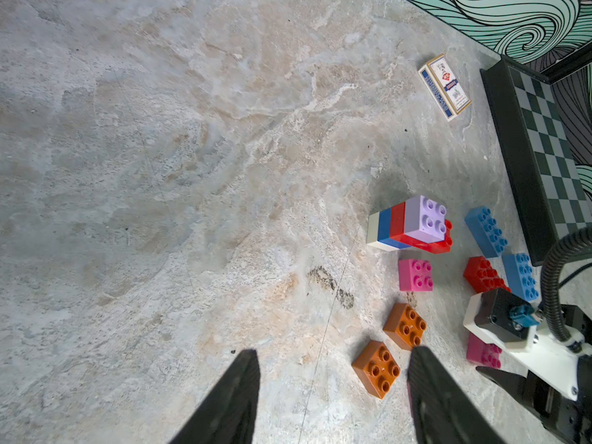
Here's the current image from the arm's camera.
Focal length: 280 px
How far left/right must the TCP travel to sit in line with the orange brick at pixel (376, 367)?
4.0 centimeters right
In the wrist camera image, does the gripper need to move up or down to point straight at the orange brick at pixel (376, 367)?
Down
